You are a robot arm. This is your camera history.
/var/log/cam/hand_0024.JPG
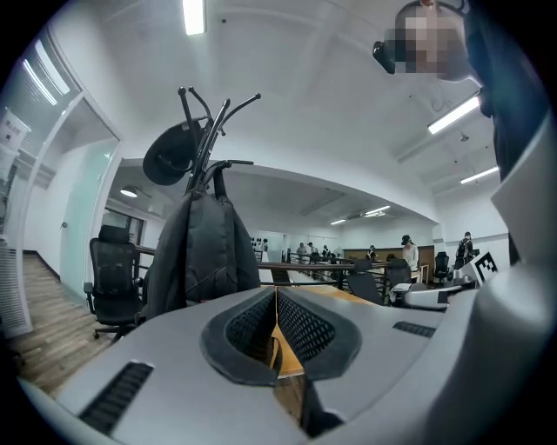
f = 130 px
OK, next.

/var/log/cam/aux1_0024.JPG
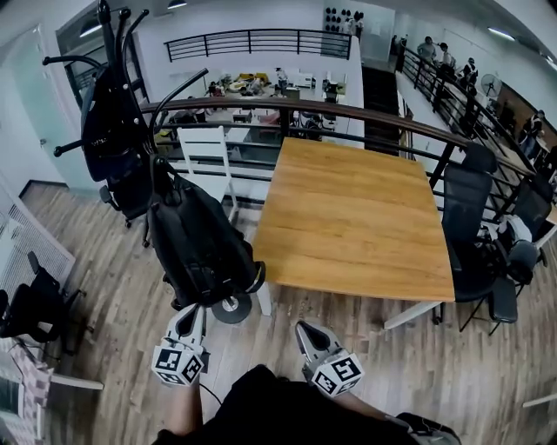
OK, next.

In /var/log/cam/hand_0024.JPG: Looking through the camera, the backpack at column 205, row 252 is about 0.7 ft away.
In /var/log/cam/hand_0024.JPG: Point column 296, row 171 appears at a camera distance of 5.1 ft.
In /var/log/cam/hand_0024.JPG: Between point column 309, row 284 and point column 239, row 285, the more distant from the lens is point column 309, row 284.
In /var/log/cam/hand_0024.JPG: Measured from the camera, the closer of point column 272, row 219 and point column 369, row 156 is point column 369, row 156.
